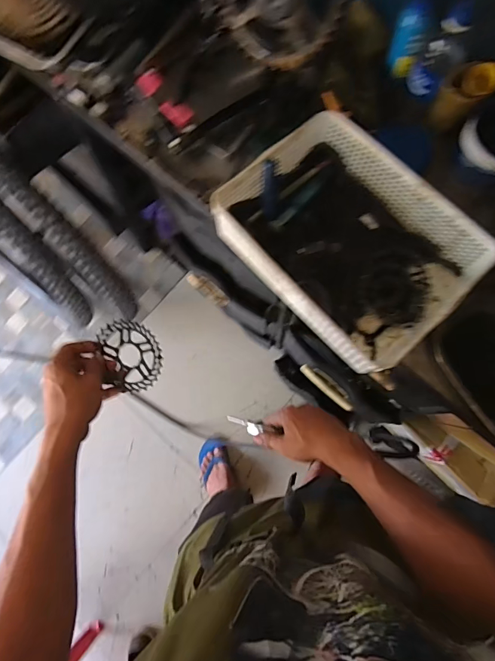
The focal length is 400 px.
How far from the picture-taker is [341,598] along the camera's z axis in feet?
1.022

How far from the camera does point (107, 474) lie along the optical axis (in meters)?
1.398

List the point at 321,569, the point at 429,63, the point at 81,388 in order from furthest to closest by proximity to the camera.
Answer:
the point at 429,63
the point at 81,388
the point at 321,569

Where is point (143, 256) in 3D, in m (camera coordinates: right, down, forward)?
(-0.401, -0.285, 1.537)

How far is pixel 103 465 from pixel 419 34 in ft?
4.693

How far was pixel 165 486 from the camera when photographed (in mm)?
1384

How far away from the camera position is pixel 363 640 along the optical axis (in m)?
0.259

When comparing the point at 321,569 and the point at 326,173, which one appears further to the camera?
the point at 326,173

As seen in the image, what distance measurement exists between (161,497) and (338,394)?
817 millimetres

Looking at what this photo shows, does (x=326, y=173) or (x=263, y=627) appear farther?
(x=326, y=173)

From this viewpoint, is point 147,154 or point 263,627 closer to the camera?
point 263,627

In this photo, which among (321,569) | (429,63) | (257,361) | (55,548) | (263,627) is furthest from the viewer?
(257,361)

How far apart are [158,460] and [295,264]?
104.8cm

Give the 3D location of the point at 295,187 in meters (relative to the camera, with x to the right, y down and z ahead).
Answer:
(0.074, -0.224, 0.624)

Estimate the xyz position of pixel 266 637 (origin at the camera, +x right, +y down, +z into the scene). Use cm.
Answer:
(1.3, 20.5, 27.0)

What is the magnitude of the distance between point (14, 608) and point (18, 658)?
0.125ft

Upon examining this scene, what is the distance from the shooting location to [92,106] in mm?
682

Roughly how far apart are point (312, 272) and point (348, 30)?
390 millimetres

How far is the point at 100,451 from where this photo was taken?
1.401 metres

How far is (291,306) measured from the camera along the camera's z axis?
57.4 centimetres

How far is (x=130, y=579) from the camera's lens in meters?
1.317

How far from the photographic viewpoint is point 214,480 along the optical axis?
1334 millimetres

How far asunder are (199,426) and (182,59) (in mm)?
1070
